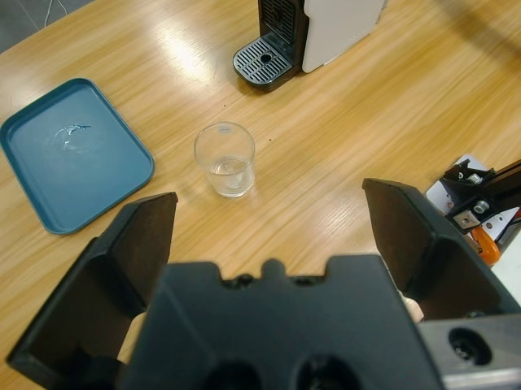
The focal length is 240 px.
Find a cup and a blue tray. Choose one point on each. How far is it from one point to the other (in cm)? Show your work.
Cup: pixel (223, 146), depth ≈ 35.1 cm
Blue tray: pixel (76, 158), depth ≈ 36.6 cm
Gap in the image plane ≈ 22.7 cm
Depth gap = 36.6 - 35.1 = 1.5 cm
Straight-line distance = sqrt(gap in the image plane^2 + depth gap^2) = sqrt(22.7^2 + 1.5^2) = 22.7 cm
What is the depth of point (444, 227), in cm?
7.4
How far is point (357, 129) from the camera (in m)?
0.392
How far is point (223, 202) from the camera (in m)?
0.353
